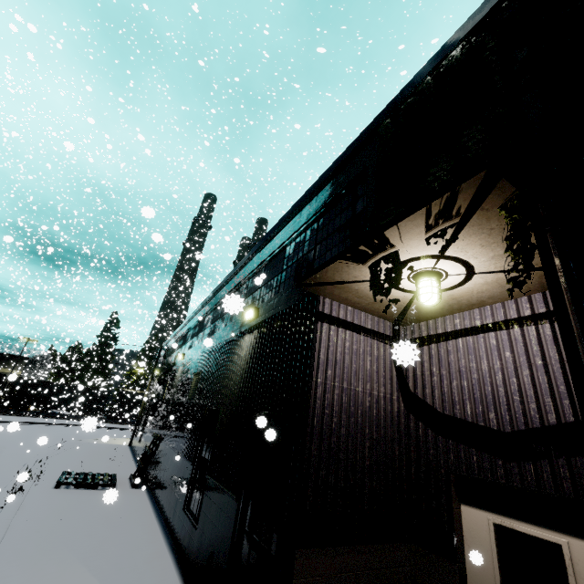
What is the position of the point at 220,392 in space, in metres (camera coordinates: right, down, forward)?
(-1.95, 2.74, 7.95)

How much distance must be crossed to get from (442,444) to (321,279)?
10.1 feet

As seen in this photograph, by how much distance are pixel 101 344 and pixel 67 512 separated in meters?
56.8

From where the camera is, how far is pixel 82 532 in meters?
7.25

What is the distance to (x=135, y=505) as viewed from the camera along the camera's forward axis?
977 cm

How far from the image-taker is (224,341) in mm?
9242

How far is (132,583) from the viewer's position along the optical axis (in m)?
5.48

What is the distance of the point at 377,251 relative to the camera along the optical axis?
3559 millimetres

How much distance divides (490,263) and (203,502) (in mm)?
7307

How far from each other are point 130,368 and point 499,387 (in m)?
69.0

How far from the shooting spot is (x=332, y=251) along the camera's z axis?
5.38m

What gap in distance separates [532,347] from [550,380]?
45 cm

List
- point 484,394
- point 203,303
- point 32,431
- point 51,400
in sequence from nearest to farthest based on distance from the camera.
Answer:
1. point 484,394
2. point 203,303
3. point 32,431
4. point 51,400

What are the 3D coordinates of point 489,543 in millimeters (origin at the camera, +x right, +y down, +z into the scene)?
(2503, 3185, 3699)

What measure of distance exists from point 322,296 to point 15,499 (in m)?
11.2

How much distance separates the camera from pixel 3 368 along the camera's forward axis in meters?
45.2

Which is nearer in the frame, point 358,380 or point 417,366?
point 358,380

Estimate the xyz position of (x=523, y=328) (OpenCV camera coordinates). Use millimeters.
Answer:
(3149, 503, 3975)

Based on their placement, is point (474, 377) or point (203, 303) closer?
point (474, 377)

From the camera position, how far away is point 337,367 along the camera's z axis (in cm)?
468

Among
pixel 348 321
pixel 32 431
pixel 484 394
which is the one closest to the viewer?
pixel 484 394

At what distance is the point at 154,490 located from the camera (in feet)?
36.2

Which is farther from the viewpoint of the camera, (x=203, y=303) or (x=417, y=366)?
(x=203, y=303)
